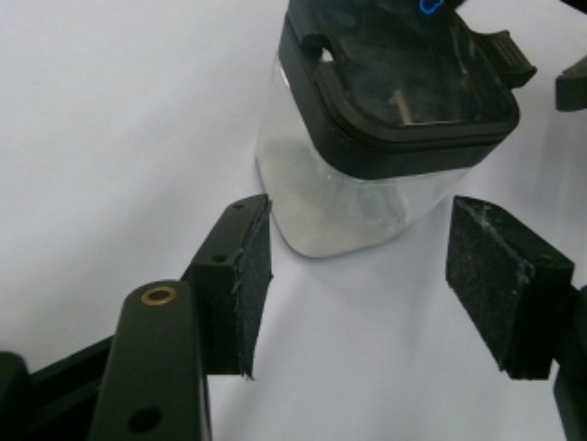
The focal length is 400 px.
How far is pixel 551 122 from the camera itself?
280 mm

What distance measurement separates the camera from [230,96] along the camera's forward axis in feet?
0.742

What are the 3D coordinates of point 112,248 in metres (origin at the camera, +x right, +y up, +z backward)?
(-0.075, -0.012, -0.170)

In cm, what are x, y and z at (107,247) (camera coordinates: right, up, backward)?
(-7.7, -1.1, -17.0)

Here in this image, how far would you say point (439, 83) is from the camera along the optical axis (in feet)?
0.428

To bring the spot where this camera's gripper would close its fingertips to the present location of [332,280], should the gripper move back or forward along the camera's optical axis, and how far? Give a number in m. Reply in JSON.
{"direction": "forward", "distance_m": 0.073}

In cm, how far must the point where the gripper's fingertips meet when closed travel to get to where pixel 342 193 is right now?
3.8

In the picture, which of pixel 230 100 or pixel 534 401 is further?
pixel 230 100

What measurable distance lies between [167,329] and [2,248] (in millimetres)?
135

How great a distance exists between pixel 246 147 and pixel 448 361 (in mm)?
144

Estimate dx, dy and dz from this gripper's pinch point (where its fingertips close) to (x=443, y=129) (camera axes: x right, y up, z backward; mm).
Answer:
(29, 30, -11)

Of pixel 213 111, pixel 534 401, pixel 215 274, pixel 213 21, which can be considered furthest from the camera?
pixel 213 21

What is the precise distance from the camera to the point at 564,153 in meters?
0.266

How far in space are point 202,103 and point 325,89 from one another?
116 millimetres

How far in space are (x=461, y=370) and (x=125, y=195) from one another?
17.1cm

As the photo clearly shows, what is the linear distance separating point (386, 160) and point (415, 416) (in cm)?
11.0

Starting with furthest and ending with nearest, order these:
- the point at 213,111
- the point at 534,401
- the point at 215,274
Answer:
the point at 213,111
the point at 534,401
the point at 215,274

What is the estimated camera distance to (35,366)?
0.474 feet

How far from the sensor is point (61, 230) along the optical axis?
0.170 meters

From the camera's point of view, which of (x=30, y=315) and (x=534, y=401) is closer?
(x=30, y=315)

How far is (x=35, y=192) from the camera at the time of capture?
0.176 metres

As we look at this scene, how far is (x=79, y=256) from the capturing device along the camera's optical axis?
16.6 centimetres

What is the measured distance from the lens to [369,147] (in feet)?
0.389

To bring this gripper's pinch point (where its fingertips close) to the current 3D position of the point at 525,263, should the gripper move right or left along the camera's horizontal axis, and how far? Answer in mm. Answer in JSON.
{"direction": "right", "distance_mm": 24}

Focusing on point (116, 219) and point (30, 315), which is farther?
point (116, 219)

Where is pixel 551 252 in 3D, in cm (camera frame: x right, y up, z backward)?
(4.8, -0.6, -7.1)

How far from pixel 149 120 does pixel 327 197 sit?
0.110 meters
